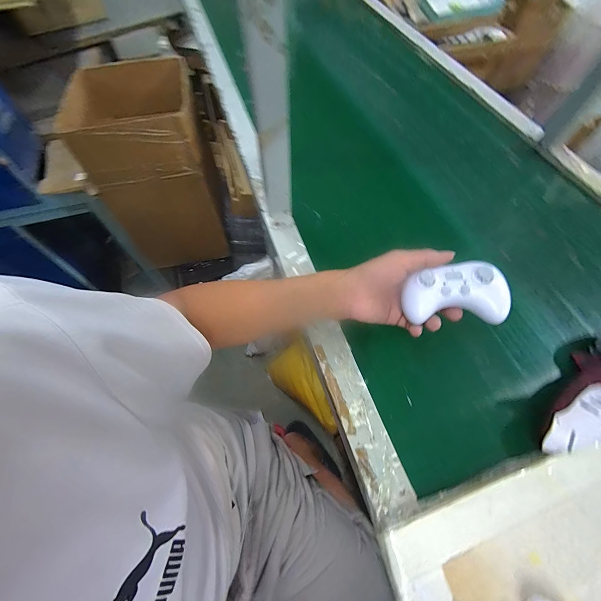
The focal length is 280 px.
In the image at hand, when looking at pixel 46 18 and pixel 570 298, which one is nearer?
pixel 570 298

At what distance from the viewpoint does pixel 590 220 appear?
55.2 cm

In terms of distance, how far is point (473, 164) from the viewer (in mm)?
607

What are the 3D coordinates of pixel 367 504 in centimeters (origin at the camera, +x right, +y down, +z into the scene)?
(7.7, 23.5, 32.8)

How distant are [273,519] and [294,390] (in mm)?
647

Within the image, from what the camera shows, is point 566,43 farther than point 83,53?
Yes

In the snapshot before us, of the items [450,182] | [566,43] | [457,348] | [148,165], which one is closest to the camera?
[457,348]

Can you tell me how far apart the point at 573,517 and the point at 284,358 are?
88.5cm

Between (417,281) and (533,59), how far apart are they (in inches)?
87.13

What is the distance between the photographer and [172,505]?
0.192 meters

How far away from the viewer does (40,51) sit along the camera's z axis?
109.6cm

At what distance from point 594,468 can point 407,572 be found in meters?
0.256

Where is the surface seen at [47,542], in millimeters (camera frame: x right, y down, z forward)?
(-120, 114, 134)

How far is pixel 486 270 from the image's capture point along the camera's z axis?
1.044 ft

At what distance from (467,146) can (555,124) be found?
187 millimetres

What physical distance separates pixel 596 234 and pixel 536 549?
21.79 inches

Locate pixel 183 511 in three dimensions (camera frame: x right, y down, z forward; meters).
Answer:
(-0.081, 0.146, 0.197)

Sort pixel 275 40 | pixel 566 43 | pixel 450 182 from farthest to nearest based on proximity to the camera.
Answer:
pixel 566 43
pixel 450 182
pixel 275 40

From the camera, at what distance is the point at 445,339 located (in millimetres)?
467

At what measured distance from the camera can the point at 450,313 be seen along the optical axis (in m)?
0.348

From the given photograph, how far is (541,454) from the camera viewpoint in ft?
1.126

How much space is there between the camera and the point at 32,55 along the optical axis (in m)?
1.104

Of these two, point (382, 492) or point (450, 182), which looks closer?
point (382, 492)
